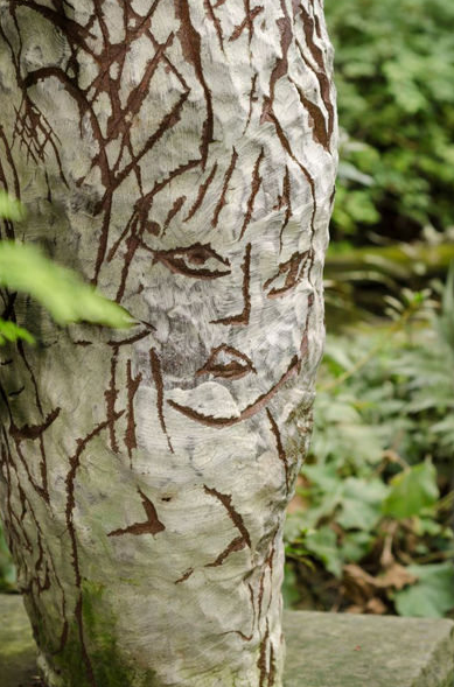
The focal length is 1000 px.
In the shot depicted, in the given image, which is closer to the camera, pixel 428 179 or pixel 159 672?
pixel 159 672

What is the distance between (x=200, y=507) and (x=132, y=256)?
44 centimetres

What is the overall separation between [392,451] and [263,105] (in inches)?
85.5

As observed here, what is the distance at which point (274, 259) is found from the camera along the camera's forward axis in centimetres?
169

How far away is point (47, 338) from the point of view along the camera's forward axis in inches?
66.4

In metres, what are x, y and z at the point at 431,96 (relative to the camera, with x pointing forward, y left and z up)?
(6.48, -1.33, 1.61)

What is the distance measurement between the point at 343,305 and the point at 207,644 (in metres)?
2.34

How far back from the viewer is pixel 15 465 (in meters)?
1.77

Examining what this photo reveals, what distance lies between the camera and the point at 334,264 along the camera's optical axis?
18.1ft

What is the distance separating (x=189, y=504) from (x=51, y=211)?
542 mm

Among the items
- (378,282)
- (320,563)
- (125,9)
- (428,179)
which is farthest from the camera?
(428,179)

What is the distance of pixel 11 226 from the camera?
168cm

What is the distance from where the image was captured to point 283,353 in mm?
1722

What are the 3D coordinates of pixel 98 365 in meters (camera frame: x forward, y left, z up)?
(1.66, 0.21, -0.04)

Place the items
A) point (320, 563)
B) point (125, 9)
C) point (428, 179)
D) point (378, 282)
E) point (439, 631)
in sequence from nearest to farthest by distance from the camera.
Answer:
point (125, 9) → point (439, 631) → point (320, 563) → point (378, 282) → point (428, 179)

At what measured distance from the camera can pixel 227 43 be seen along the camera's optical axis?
1562mm

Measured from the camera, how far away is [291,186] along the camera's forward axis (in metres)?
1.67

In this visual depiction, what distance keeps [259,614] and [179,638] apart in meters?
0.17

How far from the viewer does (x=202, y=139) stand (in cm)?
158

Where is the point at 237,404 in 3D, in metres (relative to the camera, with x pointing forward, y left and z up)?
(1.69, -0.02, -0.10)

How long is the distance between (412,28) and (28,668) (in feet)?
18.5

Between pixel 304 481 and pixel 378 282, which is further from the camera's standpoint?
pixel 378 282

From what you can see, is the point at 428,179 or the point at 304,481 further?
the point at 428,179
